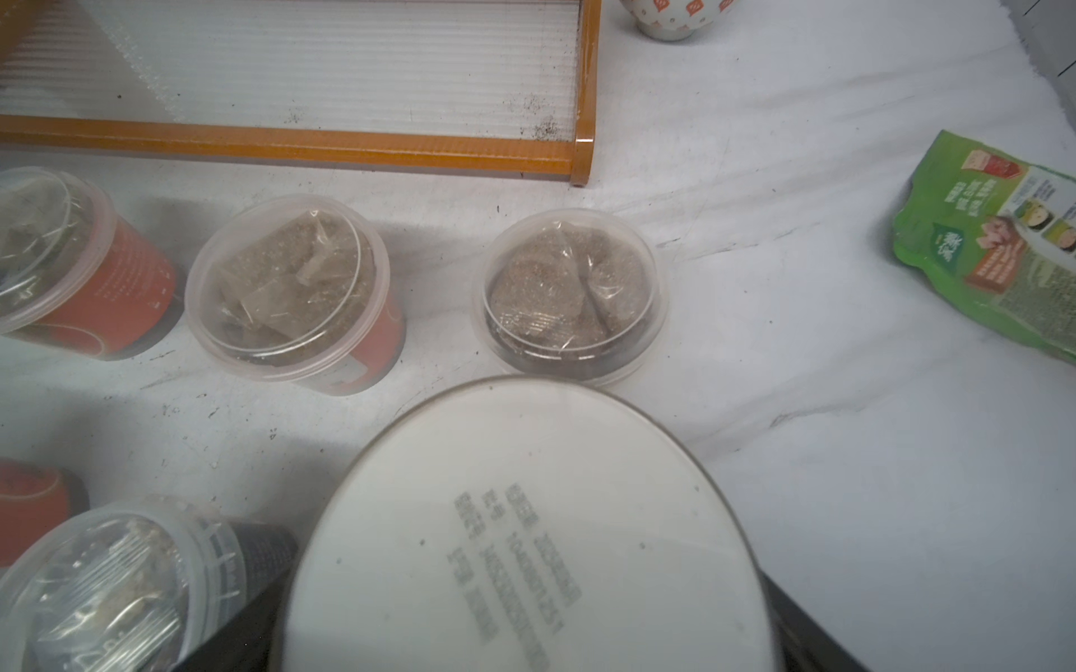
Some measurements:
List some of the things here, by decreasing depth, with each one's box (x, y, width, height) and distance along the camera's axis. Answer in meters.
1. orange framed tray: [0, 0, 601, 186]; 0.228 m
2. plastic cup with lid: [186, 195, 219, 201]; 0.155 m
3. plastic cup with lid: [472, 209, 196, 177]; 0.150 m

